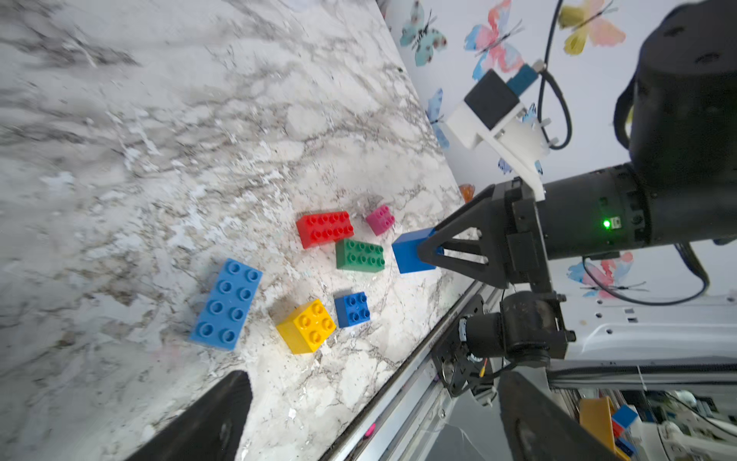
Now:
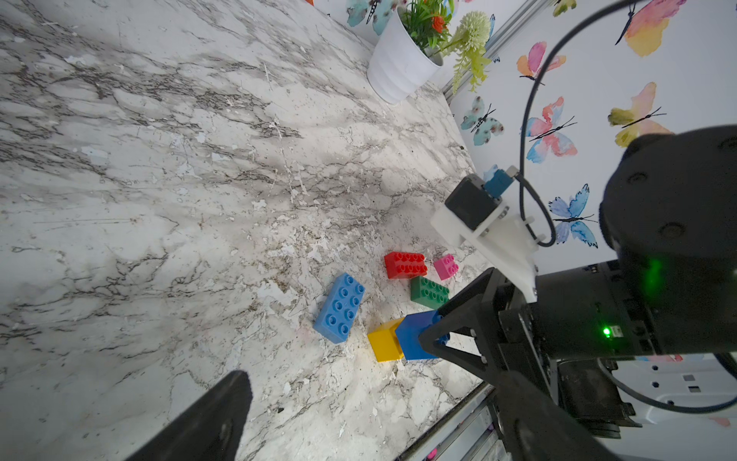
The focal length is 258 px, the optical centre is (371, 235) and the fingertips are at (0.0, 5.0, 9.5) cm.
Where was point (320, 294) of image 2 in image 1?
[195, 294]
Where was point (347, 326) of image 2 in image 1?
[234, 330]
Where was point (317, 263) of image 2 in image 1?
[186, 252]
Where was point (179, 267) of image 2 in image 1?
out of view
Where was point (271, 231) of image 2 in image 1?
[92, 219]
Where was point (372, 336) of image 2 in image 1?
[283, 326]
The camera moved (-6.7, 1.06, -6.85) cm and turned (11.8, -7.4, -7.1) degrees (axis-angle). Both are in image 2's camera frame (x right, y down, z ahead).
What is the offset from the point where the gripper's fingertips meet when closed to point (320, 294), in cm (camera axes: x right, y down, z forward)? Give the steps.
In image 1: (195, 294)
Lens distortion: small
Corrected for the turn = (195, 294) rotated by (-11.8, 7.4, 7.1) degrees = (223, 326)
Shift in x = 223 - 320 = -97 px
Pixels from centre = 223 - 371 = -148 px
Depth = (focal length * move right - pixels from centre * move ahead) / shift = (258 * (-6.7) - (-148) * (-6.85)) / (-97) = (-1728.6 - 1013.8) / (-97) = -2742.4 / (-97) = 28.3 cm
Right of the camera ~ -5.6 cm
Down from the camera ~ 6.1 cm
Offset = (right, down, depth) - fingertips = (-5.6, 6.1, 28.3) - (0.0, 5.0, 9.5) = (-5.6, 1.1, 18.8) cm
Between the fingers? no
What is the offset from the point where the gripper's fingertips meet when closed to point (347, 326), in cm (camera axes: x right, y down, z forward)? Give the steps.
In image 1: (234, 330)
Lens distortion: small
Corrected for the turn = (234, 330) rotated by (-11.8, 7.4, 7.1) degrees = (250, 370)
Shift in x = 250 - 347 = -97 px
Pixels from centre = 250 - 371 = -121 px
Depth = (focal length * move right - pixels from centre * move ahead) / shift = (258 * (-6.7) - (-121) * (-6.85)) / (-97) = (-1728.6 - 828.85) / (-97) = -2557.45 / (-97) = 26.4 cm
Right of the camera ~ -2.4 cm
Down from the camera ~ 8.7 cm
Offset = (right, down, depth) - fingertips = (-2.4, 8.7, 26.4) - (0.0, 5.0, 9.5) = (-2.4, 3.7, 16.9) cm
Between the fingers? no
